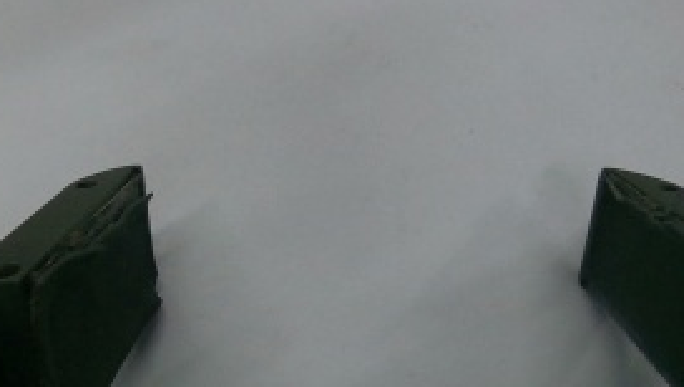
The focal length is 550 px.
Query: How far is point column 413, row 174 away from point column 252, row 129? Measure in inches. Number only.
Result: 1.4
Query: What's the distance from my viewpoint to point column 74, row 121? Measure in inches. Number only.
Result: 4.5
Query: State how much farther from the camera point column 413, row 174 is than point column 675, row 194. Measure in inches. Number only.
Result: 1.4
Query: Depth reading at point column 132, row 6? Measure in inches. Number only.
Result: 5.1
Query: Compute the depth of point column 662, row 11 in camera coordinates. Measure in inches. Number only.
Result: 5.4
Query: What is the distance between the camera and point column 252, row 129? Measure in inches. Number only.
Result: 4.6
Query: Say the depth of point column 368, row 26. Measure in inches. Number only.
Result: 5.1
